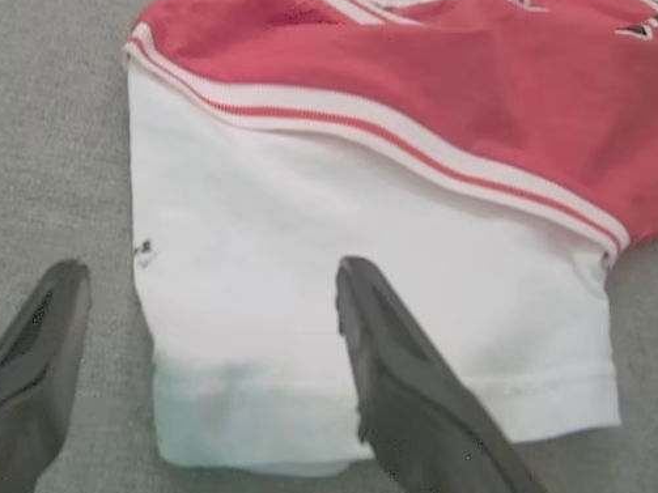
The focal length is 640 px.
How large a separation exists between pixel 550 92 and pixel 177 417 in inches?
6.22

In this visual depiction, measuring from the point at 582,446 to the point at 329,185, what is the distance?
0.302 ft

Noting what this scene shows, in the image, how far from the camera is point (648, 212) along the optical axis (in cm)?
21.9

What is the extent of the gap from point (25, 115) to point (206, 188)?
0.05 meters

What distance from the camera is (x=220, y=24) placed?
0.20 meters

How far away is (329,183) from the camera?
18.0 centimetres

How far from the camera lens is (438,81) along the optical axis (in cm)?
20.2

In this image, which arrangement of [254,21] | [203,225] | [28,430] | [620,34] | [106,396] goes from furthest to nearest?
[620,34] → [254,21] → [203,225] → [106,396] → [28,430]

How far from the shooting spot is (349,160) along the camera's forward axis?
0.605 ft

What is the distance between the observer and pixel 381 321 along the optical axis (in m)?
0.10

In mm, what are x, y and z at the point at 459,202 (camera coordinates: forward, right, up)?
(190, 36, 13)

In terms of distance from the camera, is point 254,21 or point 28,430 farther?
point 254,21

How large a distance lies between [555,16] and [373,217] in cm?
10.2

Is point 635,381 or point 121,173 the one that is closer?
point 121,173

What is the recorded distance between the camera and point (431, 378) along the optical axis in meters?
0.09

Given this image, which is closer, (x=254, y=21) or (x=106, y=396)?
(x=106, y=396)

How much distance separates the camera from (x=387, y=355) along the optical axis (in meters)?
0.09

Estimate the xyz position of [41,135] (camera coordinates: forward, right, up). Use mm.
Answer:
(159, -76, 30)

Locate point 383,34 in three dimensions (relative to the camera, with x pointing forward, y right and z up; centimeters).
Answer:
(19.8, 1.6, 6.5)

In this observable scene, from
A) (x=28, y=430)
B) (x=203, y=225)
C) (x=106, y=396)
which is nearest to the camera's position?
(x=28, y=430)

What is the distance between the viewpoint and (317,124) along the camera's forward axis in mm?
183

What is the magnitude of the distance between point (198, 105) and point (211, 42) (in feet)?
0.10

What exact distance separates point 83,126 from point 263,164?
0.168 ft
